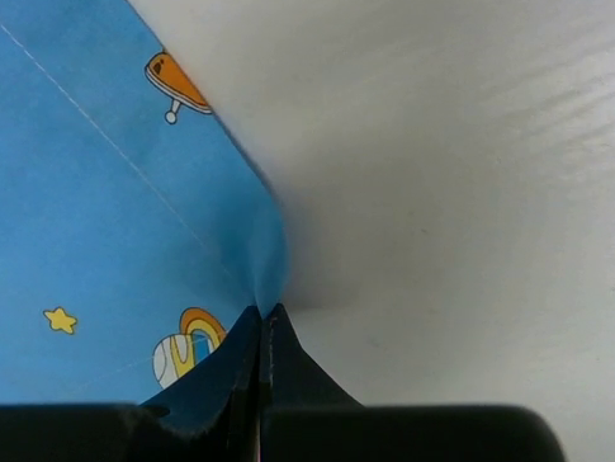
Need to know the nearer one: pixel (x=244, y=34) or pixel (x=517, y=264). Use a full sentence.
Looking at pixel (x=244, y=34) and pixel (x=517, y=264), what sits nearer the lens is pixel (x=244, y=34).
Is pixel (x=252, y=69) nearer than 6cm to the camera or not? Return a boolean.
false
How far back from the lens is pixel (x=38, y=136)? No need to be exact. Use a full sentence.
The z-distance from the camera to pixel (x=38, y=136) is 12cm.
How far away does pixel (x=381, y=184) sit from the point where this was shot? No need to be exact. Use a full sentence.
Pixel (x=381, y=184) is at a depth of 12cm.
